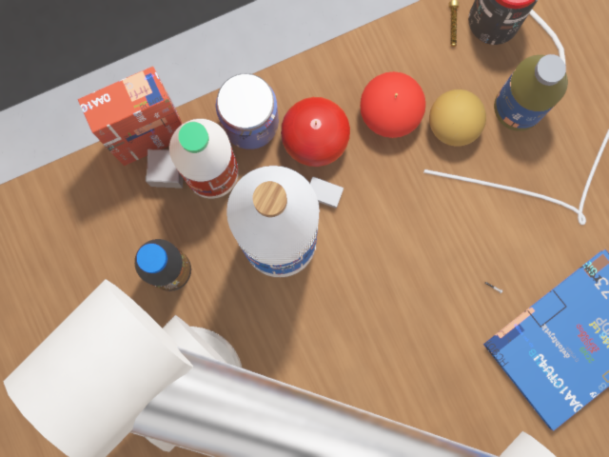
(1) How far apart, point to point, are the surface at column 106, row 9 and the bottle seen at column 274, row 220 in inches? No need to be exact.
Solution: 38 in
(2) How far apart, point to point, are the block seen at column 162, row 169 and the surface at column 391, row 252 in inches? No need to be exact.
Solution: 11 in
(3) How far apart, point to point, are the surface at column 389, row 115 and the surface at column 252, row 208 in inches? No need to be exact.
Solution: 12 in
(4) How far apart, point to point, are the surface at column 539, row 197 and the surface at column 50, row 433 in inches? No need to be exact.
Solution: 27 in
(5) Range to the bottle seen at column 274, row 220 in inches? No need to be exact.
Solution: 34 in
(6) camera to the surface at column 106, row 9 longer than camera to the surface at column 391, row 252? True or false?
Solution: true
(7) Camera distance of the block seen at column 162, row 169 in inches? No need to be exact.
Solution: 44 in
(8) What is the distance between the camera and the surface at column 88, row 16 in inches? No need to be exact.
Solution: 66 in
